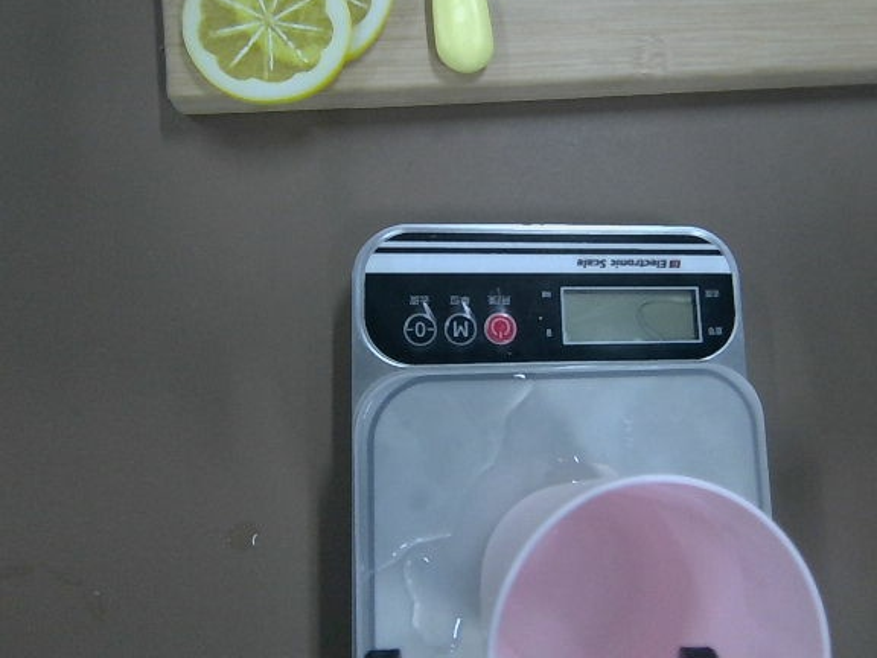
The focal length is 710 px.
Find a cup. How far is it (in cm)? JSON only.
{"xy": [589, 593], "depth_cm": 23.0}
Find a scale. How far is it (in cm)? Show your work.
Location: (529, 360)
Opposite edges: (354, 442), (764, 437)
Size in pixels = √((764 − 354)² + (442 − 437)²) = 410 px
True size ≈ 14.2 cm
Depth = focal length × true size ÷ size in pixels = 710 × 14.2 ÷ 410 = 24.6 cm
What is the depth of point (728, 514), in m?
0.173
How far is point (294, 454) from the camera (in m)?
0.259
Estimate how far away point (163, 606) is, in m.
0.245
